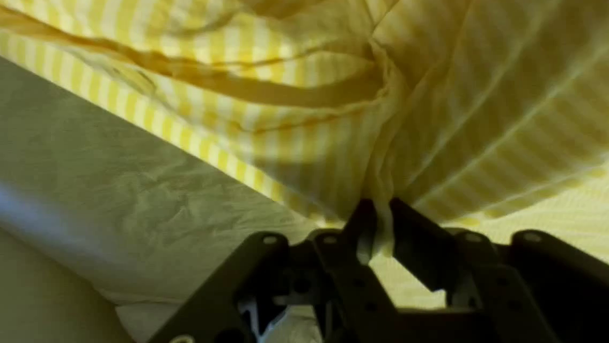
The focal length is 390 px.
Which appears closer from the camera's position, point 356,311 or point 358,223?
point 356,311

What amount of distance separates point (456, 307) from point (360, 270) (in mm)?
25

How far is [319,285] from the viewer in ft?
0.379

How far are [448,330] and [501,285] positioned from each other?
0.70 inches

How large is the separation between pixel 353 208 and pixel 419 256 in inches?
2.30

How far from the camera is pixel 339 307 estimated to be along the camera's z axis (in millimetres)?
94

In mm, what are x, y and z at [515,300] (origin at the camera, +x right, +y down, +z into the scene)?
(48, 29, 89)

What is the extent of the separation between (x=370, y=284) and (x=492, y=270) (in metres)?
0.032

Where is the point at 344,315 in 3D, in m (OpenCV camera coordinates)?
(0.009, 0.032, 0.088)

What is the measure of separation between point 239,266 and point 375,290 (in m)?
0.038

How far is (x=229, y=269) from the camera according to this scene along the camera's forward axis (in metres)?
0.107

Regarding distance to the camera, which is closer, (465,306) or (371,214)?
(465,306)

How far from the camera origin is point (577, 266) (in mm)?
105

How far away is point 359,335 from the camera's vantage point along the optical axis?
80mm

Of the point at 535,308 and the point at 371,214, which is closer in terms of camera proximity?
the point at 535,308

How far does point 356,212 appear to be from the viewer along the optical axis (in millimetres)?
153

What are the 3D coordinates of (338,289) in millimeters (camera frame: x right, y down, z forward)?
(8, 29, 96)

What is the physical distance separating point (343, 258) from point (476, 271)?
34 millimetres

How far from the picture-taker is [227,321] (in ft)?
0.294

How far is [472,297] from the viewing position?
0.310 ft

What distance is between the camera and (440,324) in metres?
0.090
